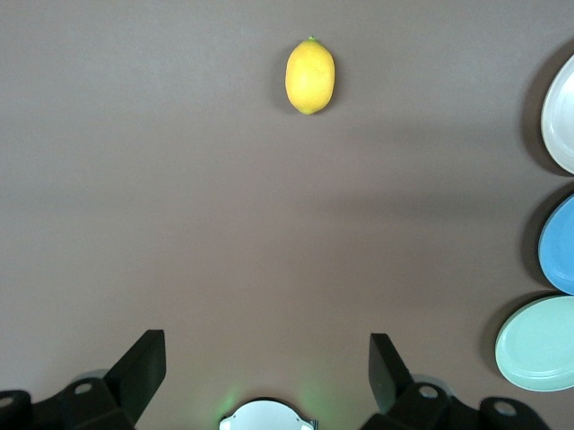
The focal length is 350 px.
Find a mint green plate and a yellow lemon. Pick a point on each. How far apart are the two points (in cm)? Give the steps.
Mint green plate: at (537, 345), depth ~ 60.4 cm
Yellow lemon: at (308, 77), depth ~ 42.2 cm
Difference across the image ~ 57.0 cm
Depth difference = 60.4 - 42.2 = 18.2 cm
Total distance = sqrt(difference across the image**2 + depth difference**2) = sqrt(57.0**2 + 18.2**2) = 59.8 cm
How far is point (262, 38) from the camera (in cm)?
45.8
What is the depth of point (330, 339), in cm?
62.3
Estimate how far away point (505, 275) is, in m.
0.568
